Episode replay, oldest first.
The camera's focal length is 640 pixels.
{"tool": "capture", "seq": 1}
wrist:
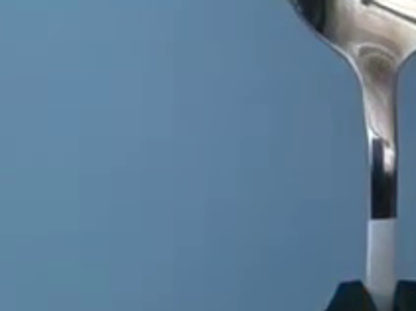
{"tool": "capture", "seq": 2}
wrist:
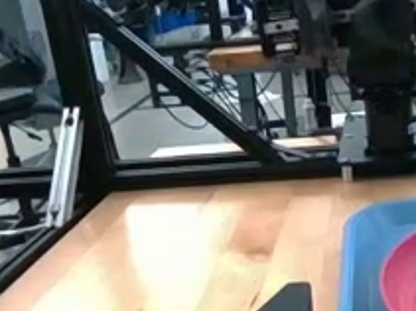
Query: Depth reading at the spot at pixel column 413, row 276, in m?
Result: 0.444 m
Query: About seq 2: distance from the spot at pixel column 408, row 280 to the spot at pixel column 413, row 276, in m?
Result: 0.005 m
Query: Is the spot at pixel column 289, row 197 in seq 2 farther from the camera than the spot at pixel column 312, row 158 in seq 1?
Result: yes
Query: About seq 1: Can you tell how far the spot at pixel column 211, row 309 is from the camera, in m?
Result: 0.158 m
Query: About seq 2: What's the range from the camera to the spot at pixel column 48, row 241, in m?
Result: 0.665 m
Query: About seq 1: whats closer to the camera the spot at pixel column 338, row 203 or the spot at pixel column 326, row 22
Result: the spot at pixel column 326, row 22
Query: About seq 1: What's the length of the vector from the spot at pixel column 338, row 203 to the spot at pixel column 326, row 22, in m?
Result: 0.060 m
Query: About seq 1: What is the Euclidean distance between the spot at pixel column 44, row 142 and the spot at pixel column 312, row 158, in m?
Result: 0.068 m
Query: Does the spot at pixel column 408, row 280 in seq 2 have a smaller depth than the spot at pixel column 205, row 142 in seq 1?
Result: no
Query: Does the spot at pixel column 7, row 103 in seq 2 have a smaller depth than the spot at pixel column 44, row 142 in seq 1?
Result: no
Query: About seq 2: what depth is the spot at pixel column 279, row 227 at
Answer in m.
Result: 0.606 m
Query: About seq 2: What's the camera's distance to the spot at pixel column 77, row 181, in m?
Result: 0.782 m
